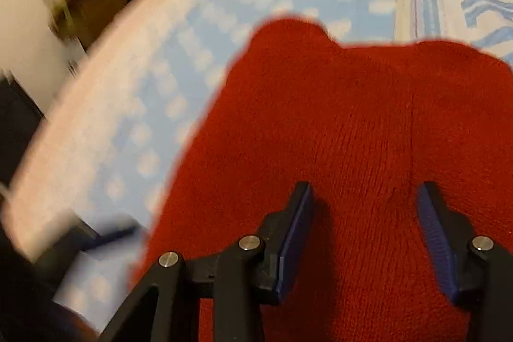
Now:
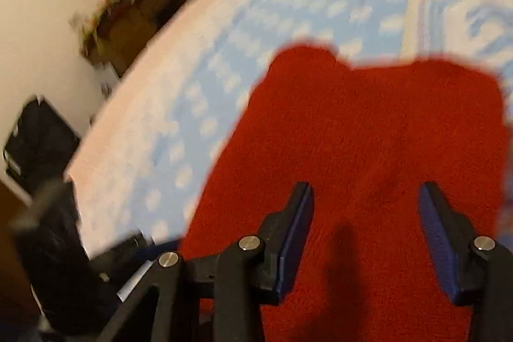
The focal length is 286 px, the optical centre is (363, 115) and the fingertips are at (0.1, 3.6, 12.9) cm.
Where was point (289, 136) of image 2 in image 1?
[276, 121]
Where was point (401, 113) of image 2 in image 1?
[404, 99]
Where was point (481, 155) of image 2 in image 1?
[496, 149]
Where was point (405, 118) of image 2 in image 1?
[408, 105]
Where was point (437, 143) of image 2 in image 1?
[446, 135]
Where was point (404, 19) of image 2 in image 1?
[395, 2]
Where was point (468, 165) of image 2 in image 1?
[481, 160]
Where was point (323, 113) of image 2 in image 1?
[317, 96]
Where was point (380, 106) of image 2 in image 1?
[380, 89]
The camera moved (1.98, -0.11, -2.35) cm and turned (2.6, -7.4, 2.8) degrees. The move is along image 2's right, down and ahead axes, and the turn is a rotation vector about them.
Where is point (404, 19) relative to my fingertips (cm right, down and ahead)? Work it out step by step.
In image 1: (395, 2)
Lens distortion: small
With the camera's turn undone = (395, 2) rotated by (-2.6, 7.4, -2.8) degrees = (427, 12)
Shift in x = 427 − 404 = 23 px
Pixels from centre = 427 − 363 = 64 px
Depth = (focal length × move right − pixels from centre × move ahead) ÷ shift = (286 × 1.98 − 64 × (-2.35)) ÷ 23 = (566.28 − (-150.4)) ÷ 23 = 716.68 ÷ 23 = 31.2 cm
Right of the camera ≈ 4.6 cm
Down from the camera ≈ -11.0 cm
Offset = (right, down, depth) − fingertips = (4.6, -11.0, 31.2) − (0.1, 3.6, 12.9) = (4.5, -14.6, 18.3) cm
Between the fingers? no
